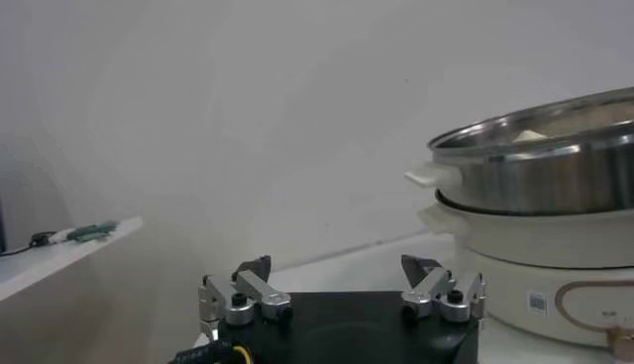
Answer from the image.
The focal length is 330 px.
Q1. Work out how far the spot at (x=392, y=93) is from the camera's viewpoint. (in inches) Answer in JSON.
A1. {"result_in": 26.5}

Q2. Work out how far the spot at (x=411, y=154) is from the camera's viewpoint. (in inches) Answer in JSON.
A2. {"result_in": 27.5}

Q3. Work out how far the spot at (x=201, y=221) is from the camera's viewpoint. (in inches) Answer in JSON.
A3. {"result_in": 29.2}

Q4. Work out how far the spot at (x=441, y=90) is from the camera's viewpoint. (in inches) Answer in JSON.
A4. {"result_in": 26.3}

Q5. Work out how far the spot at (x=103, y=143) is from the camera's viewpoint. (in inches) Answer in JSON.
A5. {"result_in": 27.9}

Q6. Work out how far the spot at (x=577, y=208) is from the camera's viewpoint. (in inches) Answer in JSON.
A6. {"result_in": 11.4}

